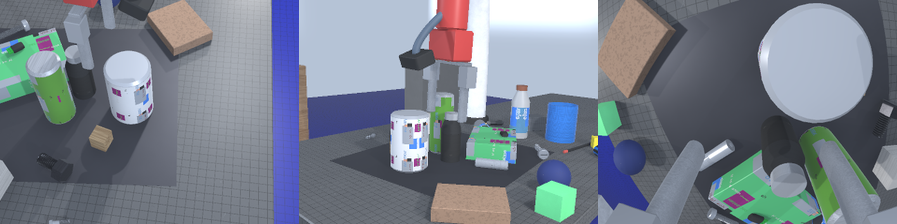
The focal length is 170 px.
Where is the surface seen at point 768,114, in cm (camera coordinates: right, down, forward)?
(2.6, 0.4, 21.7)

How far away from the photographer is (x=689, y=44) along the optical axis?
18.9 cm

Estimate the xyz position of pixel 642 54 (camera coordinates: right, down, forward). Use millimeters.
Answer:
(-128, -69, 173)

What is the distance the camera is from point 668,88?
0.210 metres

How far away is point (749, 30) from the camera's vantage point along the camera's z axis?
7.10 inches

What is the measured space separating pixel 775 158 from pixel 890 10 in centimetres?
25.5

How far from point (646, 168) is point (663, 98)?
0.149 meters

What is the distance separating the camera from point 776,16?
17.3 cm

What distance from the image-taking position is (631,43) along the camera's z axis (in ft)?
0.551

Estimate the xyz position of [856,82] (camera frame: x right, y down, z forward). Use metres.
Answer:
(0.066, -0.018, 0.088)

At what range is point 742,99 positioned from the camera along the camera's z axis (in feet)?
0.693

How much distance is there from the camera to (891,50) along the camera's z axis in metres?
0.172

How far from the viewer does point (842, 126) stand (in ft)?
0.716

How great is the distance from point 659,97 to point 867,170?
36.6 centimetres

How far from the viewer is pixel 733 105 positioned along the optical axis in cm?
21.4
